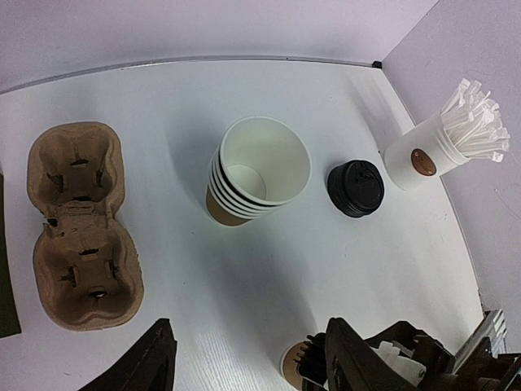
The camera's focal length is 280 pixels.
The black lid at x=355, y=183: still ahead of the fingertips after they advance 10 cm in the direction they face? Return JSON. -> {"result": true}
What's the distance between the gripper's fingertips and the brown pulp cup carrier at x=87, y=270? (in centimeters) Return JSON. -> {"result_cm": 24}
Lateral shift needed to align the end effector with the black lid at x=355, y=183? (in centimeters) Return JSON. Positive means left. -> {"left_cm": -16}
